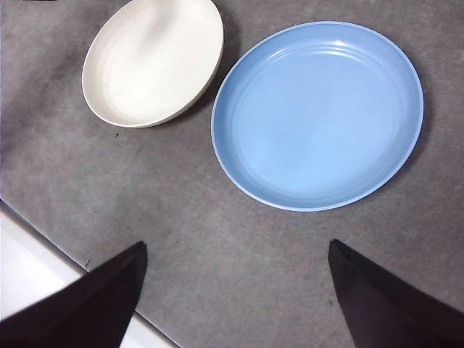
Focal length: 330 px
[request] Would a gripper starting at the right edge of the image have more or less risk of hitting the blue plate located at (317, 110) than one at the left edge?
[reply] More
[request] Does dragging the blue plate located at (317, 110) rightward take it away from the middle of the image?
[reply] Yes
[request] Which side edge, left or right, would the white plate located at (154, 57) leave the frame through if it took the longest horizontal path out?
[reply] Right
